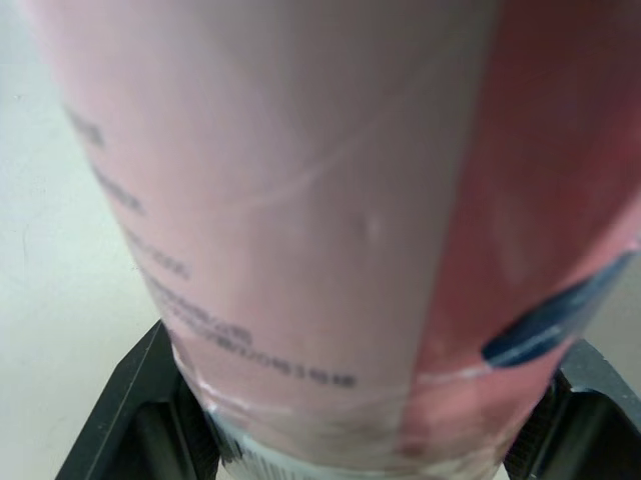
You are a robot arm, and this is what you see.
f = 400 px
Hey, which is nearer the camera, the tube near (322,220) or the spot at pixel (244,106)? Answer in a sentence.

Comparing the tube near (322,220) and the spot at pixel (244,106), the smaller distance from the camera belongs to the tube near (322,220).

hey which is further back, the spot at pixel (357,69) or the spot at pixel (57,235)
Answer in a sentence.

From the camera's viewpoint, the farther of the spot at pixel (357,69) and the spot at pixel (57,235) is the spot at pixel (57,235).

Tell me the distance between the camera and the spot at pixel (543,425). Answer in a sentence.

From the lens, the spot at pixel (543,425) is about 6.6 cm away.

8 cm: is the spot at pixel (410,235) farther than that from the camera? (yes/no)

No.

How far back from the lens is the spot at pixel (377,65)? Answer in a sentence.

The photo places the spot at pixel (377,65) at a depth of 5.0 cm.

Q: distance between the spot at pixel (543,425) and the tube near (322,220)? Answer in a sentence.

The tube near (322,220) lies at a distance from the spot at pixel (543,425) of about 5.4 cm.

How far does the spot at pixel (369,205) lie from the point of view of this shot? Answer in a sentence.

The camera is separated from the spot at pixel (369,205) by 4.7 cm.

